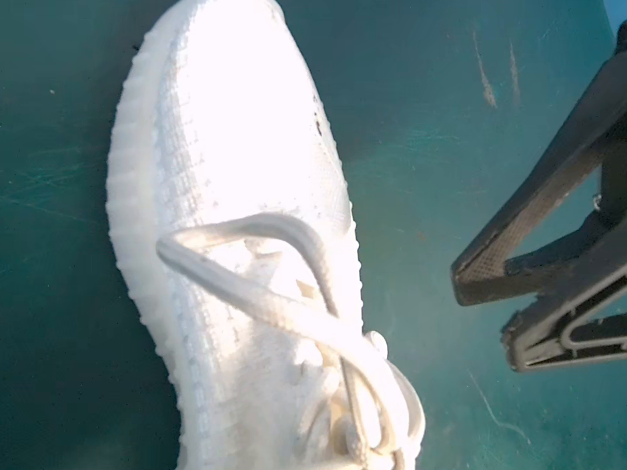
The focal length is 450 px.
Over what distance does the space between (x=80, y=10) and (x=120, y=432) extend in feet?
0.42

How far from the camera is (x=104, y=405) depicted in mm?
137

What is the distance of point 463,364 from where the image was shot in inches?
9.73

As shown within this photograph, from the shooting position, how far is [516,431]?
0.27 metres

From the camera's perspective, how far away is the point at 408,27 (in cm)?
26.8

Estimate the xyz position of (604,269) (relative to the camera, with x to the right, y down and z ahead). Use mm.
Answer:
(70, 8, 105)

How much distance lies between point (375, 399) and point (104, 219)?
103mm

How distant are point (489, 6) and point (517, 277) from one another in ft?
0.87

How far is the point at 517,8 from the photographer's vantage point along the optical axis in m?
0.36

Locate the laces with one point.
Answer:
(247,295)

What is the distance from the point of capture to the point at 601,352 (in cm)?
12.0

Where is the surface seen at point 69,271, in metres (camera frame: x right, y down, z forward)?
(-0.074, 0.011, 0.139)

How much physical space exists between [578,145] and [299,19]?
0.14 metres

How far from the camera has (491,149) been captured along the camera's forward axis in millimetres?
304

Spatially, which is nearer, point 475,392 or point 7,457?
point 7,457

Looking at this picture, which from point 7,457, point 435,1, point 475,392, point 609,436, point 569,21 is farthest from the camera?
point 569,21

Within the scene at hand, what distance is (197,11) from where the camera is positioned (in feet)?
0.49

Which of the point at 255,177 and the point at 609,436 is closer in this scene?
the point at 255,177
